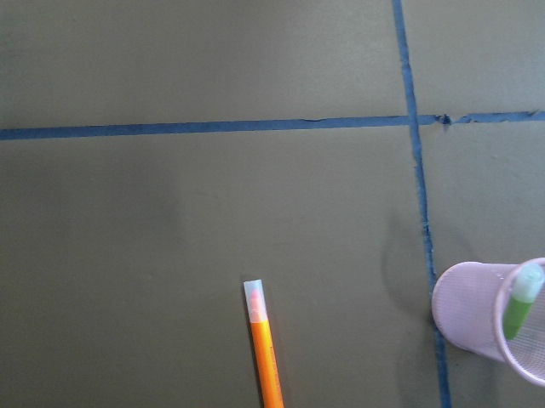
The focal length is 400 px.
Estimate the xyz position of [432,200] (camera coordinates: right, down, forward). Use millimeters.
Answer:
(155, -6, 385)

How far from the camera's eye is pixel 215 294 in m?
0.354

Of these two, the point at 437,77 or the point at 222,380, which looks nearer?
the point at 222,380

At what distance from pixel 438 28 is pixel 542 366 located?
1.079 feet

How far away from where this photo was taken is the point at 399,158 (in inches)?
15.26

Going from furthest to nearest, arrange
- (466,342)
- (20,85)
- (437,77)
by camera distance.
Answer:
1. (437,77)
2. (20,85)
3. (466,342)

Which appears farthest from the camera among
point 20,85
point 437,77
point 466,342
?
point 437,77

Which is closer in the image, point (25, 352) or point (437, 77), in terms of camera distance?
point (25, 352)

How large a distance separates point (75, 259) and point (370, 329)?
271 millimetres

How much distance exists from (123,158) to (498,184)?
0.363 metres

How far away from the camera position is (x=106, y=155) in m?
0.362

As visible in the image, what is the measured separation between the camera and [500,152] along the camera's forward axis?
39.9 centimetres

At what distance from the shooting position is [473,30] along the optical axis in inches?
16.34

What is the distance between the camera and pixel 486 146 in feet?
1.307

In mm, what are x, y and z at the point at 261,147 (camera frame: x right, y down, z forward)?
(-11, -56, 376)

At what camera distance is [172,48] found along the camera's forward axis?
38.2 cm

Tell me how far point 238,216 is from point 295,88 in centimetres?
13.7

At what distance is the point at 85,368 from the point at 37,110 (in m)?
0.235

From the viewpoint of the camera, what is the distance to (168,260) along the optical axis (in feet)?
1.162

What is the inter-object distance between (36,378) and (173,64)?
0.304 m

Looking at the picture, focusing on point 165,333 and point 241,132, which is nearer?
point 165,333

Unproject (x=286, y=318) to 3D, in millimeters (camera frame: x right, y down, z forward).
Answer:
(12, 101, 357)

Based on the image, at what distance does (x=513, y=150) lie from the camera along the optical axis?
0.400m
